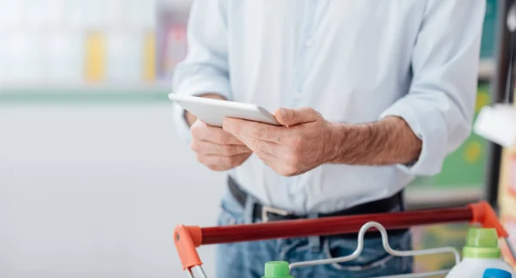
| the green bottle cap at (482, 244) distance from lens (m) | 1.59 |
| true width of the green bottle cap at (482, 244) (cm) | 5 |
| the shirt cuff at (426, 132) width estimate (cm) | 13 |
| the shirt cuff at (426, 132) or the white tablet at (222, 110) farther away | shirt cuff |
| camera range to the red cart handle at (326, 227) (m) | 1.69 |
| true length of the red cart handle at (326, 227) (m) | 0.50 |
